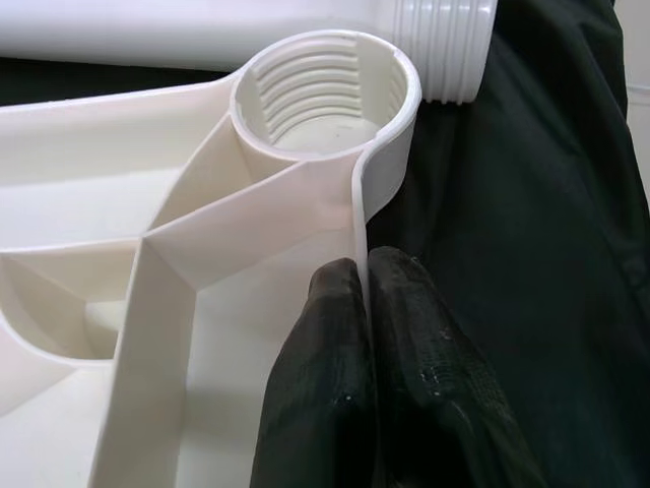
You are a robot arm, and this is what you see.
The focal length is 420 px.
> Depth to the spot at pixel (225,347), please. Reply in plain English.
Looks like 125 mm.
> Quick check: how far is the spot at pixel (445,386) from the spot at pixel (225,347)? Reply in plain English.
Straight line: 84 mm.
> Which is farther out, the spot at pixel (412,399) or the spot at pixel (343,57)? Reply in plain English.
That would be the spot at pixel (343,57).
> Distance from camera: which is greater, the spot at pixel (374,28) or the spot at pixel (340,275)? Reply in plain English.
The spot at pixel (374,28) sits farther back.
